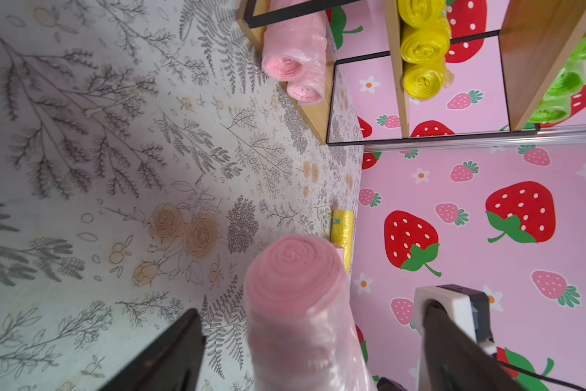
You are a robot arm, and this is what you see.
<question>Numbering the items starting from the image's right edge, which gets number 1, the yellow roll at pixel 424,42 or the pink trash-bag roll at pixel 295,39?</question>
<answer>the yellow roll</answer>
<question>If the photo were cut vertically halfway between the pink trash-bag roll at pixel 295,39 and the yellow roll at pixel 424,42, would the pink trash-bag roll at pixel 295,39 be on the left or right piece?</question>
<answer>left</answer>
